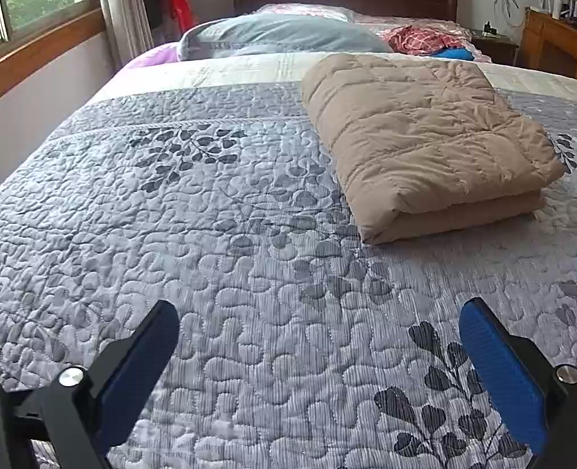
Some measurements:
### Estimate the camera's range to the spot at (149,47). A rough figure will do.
~179 centimeters.

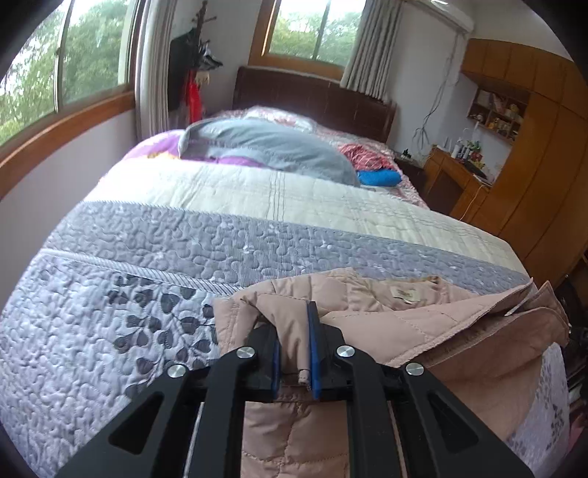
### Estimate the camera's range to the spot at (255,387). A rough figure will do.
~6 centimeters.

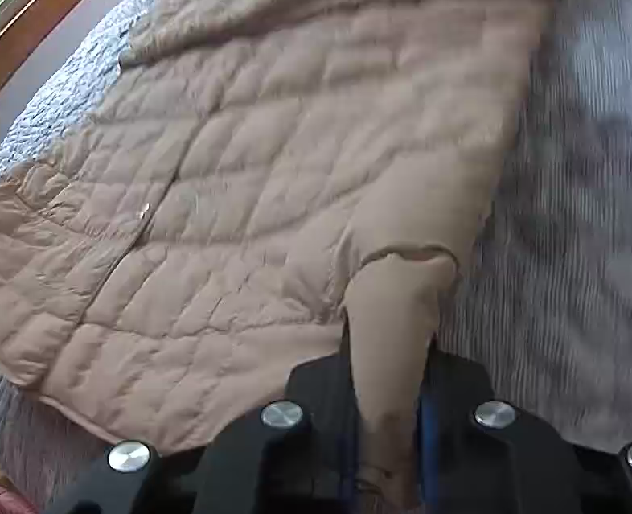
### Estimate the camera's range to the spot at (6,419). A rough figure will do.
~30 centimeters.

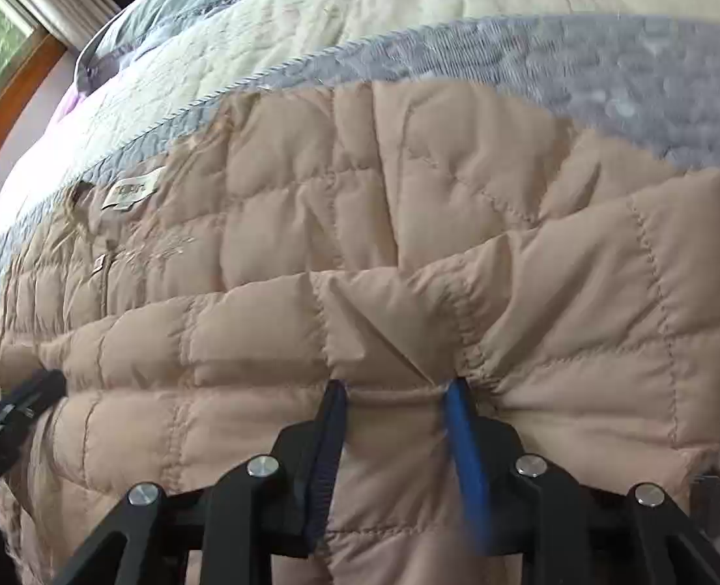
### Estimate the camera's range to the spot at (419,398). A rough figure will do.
~12 centimeters.

